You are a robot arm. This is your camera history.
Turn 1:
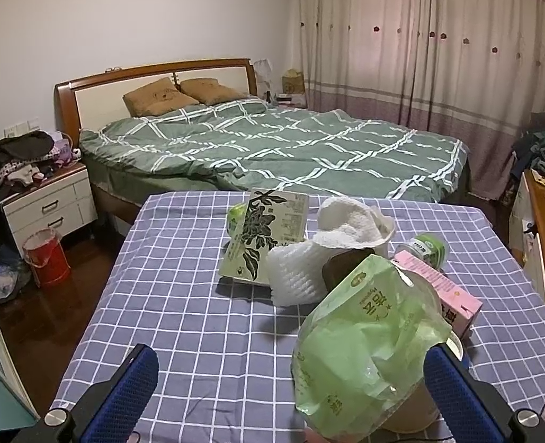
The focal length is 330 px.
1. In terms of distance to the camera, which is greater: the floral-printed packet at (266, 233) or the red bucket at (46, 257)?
the red bucket
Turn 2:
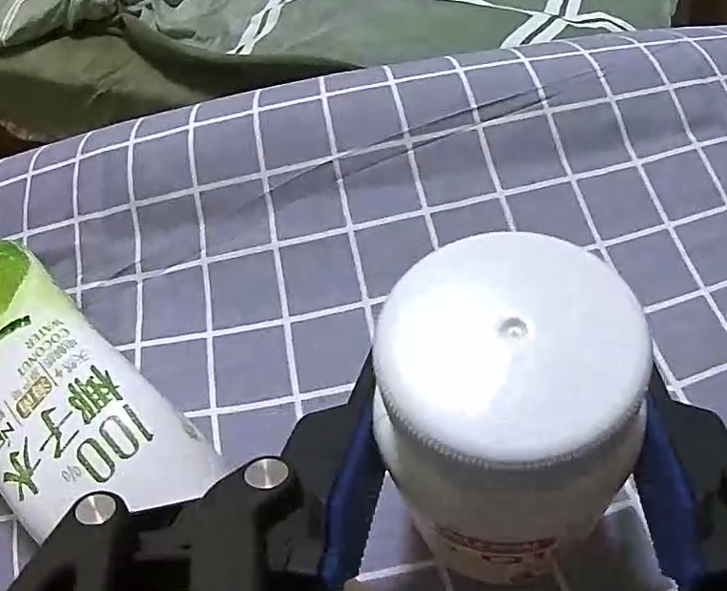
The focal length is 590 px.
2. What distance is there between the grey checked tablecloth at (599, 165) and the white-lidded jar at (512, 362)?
approximately 0.15 m
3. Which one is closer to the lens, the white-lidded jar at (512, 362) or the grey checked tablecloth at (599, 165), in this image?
the white-lidded jar
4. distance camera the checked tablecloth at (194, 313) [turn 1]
approximately 0.36 m
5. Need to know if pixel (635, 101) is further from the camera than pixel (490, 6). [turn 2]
no
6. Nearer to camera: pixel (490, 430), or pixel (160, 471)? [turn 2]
pixel (490, 430)
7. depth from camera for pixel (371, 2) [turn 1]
approximately 2.67 m
